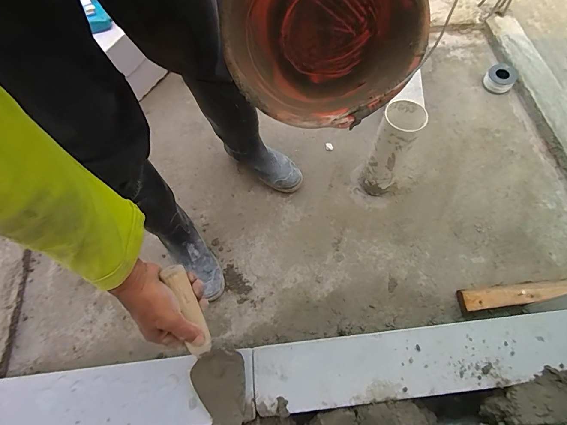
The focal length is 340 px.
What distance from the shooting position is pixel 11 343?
2.559 feet

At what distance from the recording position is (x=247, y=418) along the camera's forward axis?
1.657 feet

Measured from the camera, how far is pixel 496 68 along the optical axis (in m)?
1.059

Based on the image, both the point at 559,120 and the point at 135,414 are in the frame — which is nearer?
the point at 135,414

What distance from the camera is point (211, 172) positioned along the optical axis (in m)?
0.968

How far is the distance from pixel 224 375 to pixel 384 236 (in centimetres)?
53.1

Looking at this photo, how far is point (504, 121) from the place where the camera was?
3.242 feet

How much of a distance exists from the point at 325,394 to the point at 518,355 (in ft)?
1.019

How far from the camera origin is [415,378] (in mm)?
511

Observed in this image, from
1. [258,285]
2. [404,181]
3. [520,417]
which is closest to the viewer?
[520,417]

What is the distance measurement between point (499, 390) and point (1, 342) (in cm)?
98.8

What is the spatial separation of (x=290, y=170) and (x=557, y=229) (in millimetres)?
715

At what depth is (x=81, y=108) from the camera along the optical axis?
460 millimetres

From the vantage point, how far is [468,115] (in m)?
1.020

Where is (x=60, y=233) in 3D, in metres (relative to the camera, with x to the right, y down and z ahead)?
(-0.200, 0.019, 0.316)

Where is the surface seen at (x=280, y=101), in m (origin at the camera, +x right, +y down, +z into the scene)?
(-0.004, -0.163, 0.496)

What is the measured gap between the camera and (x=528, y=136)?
0.975 metres

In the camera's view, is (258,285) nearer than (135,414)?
No

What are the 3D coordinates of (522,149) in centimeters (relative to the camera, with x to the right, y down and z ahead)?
(70.2, -18.4, 95.3)

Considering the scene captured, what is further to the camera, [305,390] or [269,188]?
[269,188]

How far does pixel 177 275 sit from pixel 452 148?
0.886m

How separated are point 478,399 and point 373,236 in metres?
0.404

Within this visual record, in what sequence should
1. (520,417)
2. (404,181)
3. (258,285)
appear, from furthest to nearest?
(404,181)
(258,285)
(520,417)
